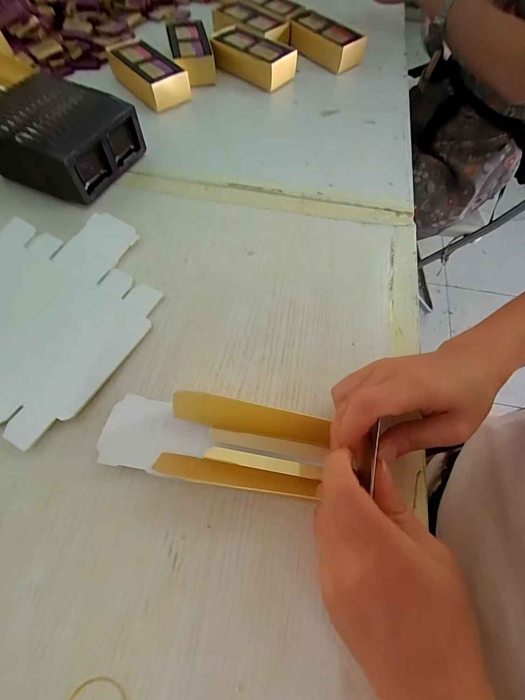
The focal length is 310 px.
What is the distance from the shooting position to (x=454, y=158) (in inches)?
24.90

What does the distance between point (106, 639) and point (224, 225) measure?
0.338m

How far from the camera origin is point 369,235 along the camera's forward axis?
0.326m

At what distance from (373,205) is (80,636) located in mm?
431

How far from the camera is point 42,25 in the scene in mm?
463

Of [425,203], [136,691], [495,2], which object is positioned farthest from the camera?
[425,203]

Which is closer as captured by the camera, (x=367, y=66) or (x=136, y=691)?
(x=136, y=691)

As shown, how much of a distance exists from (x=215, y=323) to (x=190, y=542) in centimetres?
16.9

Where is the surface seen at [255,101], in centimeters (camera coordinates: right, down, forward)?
(-0.9, -34.9, 43.8)

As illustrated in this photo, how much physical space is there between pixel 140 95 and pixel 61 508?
19.58 inches

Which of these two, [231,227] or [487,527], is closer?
[487,527]

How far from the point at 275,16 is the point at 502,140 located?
0.478m

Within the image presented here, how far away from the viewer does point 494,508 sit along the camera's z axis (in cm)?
23.4

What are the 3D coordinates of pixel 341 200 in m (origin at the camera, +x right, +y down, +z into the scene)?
(0.088, -0.166, 0.346)

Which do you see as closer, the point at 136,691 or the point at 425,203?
the point at 136,691

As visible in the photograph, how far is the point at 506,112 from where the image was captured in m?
0.570

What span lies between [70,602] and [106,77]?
614mm

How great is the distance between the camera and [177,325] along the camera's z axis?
0.274 meters

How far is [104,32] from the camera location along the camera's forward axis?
491 millimetres

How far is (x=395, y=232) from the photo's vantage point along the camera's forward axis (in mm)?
327

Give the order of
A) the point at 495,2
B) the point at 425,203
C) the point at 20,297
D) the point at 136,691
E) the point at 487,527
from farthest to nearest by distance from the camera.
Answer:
the point at 425,203 → the point at 495,2 → the point at 20,297 → the point at 487,527 → the point at 136,691

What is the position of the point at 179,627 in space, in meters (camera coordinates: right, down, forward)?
(-0.050, 0.166, 0.187)

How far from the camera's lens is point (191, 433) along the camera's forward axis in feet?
0.770
